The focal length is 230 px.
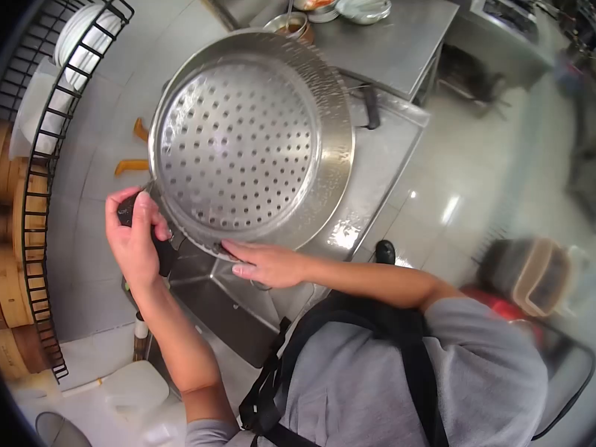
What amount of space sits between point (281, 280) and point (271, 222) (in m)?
0.224

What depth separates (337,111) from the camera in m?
0.472

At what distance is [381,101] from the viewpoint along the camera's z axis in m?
0.521

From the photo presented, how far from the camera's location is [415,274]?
0.329 metres

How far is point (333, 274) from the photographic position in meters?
0.348

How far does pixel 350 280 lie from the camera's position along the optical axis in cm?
34.6

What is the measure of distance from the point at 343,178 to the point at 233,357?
639 mm

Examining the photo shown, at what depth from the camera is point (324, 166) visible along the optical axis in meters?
0.560

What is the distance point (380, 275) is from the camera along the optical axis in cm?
33.9

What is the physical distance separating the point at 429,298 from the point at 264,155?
427 mm

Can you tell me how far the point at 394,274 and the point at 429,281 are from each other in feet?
0.200

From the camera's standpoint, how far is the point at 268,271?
13.45 inches

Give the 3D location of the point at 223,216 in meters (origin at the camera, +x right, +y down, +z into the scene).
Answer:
(-0.155, -0.014, 0.459)

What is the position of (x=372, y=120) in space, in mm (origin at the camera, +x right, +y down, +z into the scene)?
(162, -231, 458)

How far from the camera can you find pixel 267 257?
0.353 metres

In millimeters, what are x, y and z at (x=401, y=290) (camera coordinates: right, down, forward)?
(161, 106, 326)

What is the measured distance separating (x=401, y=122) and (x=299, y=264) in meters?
0.449
